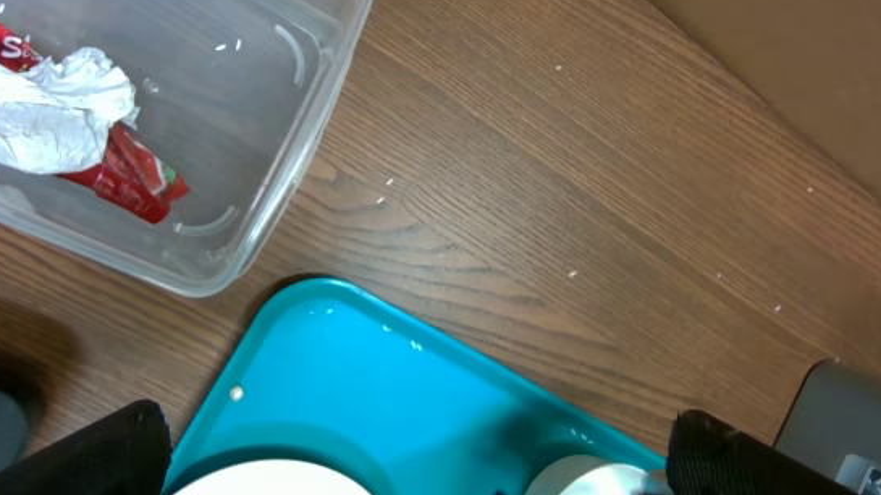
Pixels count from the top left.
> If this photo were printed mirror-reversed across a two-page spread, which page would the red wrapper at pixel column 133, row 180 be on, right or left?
right
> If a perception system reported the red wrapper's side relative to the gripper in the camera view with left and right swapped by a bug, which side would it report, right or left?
right
